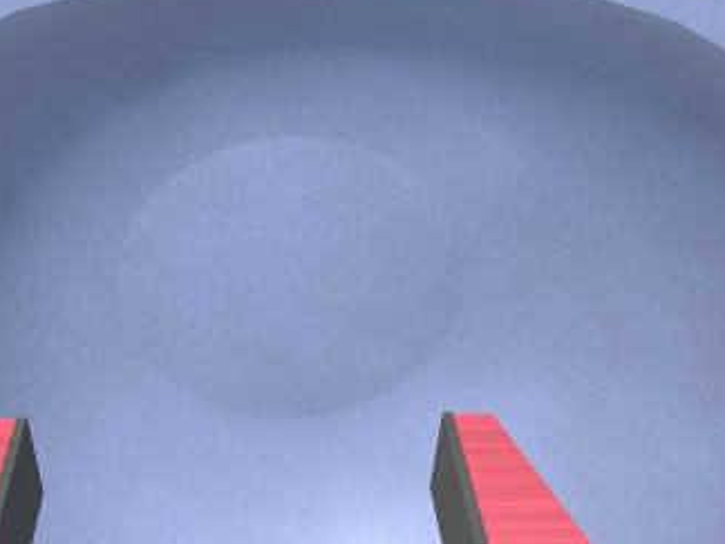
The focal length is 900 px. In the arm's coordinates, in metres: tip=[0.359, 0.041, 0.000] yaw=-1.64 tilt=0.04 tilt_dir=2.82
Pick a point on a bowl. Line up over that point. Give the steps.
Bowl: pixel (312, 316)
Where the gripper would land: (238, 355)
Offset right in the picture ≈ 0.011 m
Offset up in the picture ≈ 0.008 m
Picture right, in the arm's axes = (cos(yaw), sin(yaw)) = (cos(-1.64), sin(-1.64)) = (-0.069, -0.998)
Picture up, in the arm's axes = (-sin(yaw), cos(yaw)) = (0.998, -0.069)
Move = offset right * picture right + offset up * picture up = 0.011 * (-0.069, -0.998) + 0.008 * (0.998, -0.069) = (0.007, -0.012) m
Goal = tip + move = (0.359, 0.041) + (0.007, -0.012) = (0.366, 0.029) m
Distance to move = sqrt(0.007^2 + (-0.012)^2) = 0.014 m
Lined up before the move (within 0.02 m)? 0.014 < 0.02, so yes
